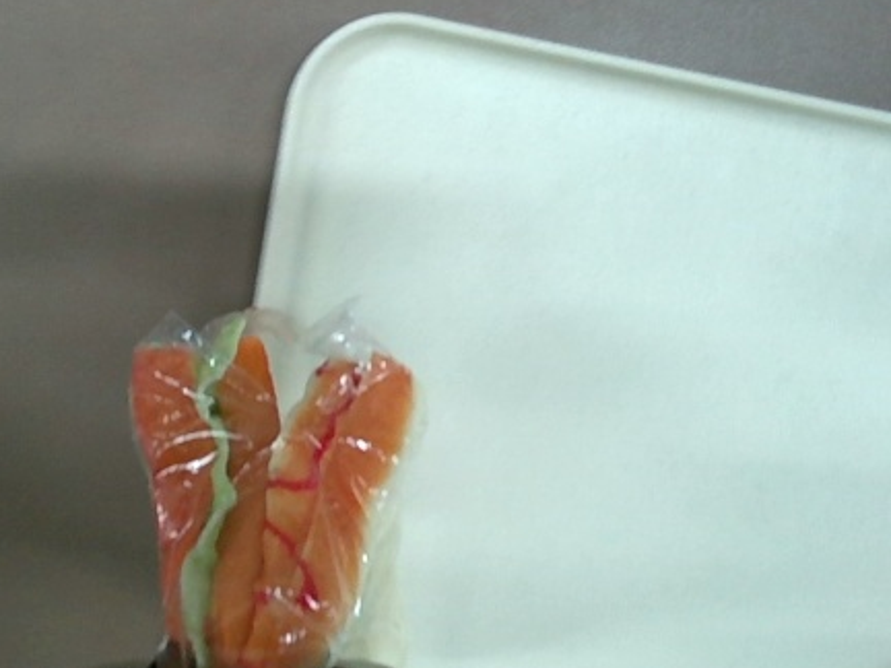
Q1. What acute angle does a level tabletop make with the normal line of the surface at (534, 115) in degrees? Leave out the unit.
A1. 88

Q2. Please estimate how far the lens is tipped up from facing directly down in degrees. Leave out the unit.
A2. 15

